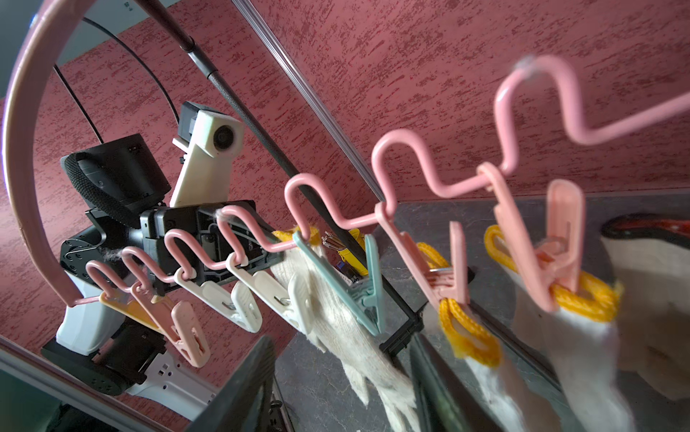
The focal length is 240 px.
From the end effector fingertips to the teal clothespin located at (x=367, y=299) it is 1.8 in.
